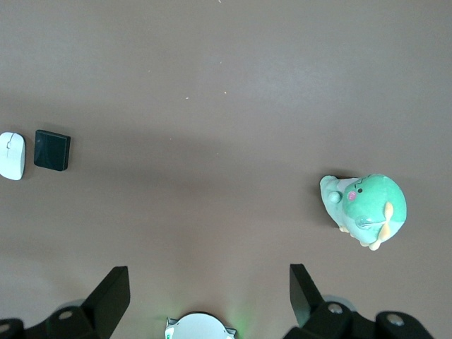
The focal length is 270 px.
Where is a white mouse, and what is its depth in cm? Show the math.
Location: (11, 141)
Endpoints: (12, 132), (12, 179)
Apparent size = 179 - 132 = 47 px
Physical size ≈ 11.3 cm
Distance from the camera = focal length * physical size / apparent size = 270 * 11.3 / 47 = 64.9 cm
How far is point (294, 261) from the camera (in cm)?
67.3
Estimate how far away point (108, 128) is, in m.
0.62
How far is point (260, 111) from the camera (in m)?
0.59
